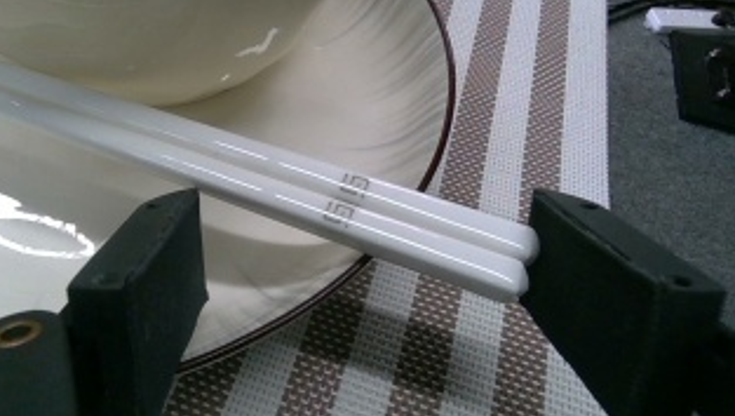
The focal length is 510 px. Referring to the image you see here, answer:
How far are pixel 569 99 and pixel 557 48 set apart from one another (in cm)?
2.8

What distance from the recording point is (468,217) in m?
0.09

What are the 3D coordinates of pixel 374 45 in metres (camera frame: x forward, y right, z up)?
(0.159, 0.002, 0.051)

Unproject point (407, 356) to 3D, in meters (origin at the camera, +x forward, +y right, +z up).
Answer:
(0.123, 0.009, -0.035)

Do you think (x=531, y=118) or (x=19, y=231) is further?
(x=531, y=118)

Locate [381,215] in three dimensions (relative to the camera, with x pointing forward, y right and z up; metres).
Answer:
(0.098, 0.002, -0.001)

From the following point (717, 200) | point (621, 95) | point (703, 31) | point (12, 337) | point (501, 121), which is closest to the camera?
point (12, 337)

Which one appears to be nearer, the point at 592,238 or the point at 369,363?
the point at 592,238

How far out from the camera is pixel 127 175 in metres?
0.13

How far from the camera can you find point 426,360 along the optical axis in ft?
0.41

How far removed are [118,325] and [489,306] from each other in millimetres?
97

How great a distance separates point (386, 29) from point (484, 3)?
0.07 m

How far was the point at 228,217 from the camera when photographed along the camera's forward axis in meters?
0.13

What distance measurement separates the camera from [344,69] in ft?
0.52

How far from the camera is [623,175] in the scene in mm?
1080

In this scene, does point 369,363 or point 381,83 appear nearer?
point 369,363

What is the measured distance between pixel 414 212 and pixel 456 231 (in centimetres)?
1.5

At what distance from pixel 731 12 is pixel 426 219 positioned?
5.812ft

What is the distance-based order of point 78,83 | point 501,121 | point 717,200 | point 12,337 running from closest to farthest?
point 12,337, point 78,83, point 501,121, point 717,200

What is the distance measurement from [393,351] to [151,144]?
7.2cm

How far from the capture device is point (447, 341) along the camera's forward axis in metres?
0.13

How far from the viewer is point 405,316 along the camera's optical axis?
12.9 centimetres

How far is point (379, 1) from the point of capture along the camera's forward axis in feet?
0.53
